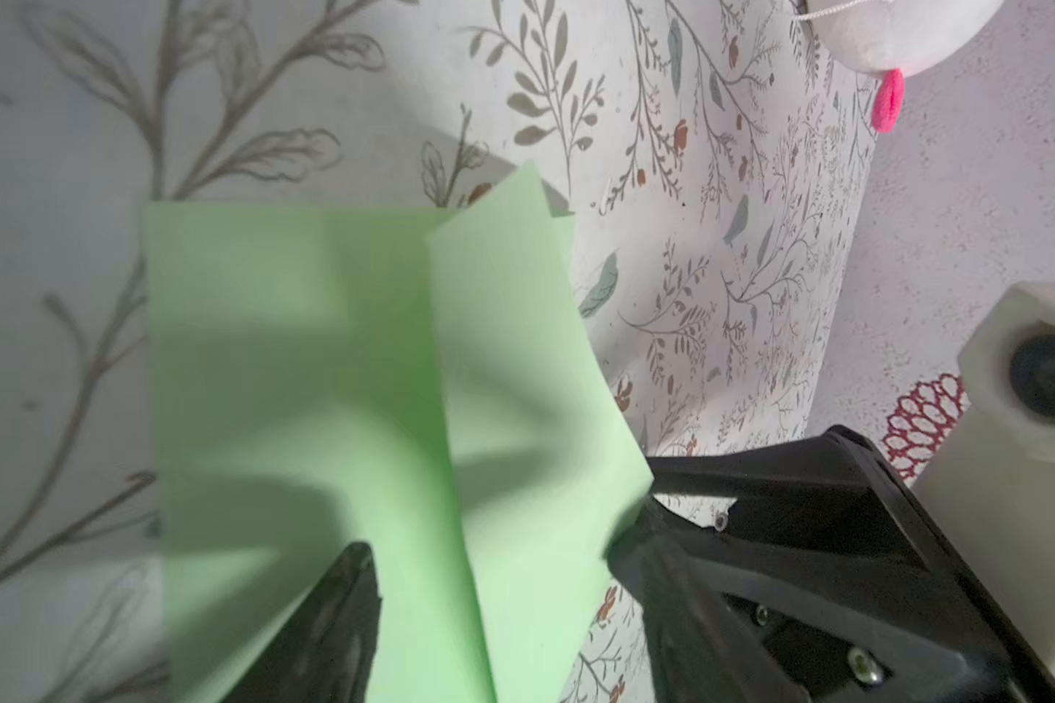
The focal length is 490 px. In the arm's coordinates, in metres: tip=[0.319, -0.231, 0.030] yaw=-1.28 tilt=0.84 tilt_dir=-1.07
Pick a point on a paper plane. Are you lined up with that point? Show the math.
Paper plane: at (311, 386)
Going straight down, the gripper lands at: (420, 500)
Gap right in the image ≈ -0.021 m
Gap up in the image ≈ 0.035 m
Image right, in the arm's axes = (cos(yaw), sin(yaw)) = (cos(-1.28), sin(-1.28)) = (0.287, -0.958)
Image up, in the arm's axes = (-sin(yaw), cos(yaw)) = (0.958, 0.287)
Move = gap right · image right + gap up · image up = -0.021 · (0.287, -0.958) + 0.035 · (0.958, 0.287) = (0.028, 0.030) m
Target = tip + move = (0.319, -0.231) + (0.028, 0.030) = (0.347, -0.201) m
Length of the move = √(0.028² + 0.030²) = 0.041 m
Lined up (within 0.02 m)? 0.041 ≥ 0.02, so no
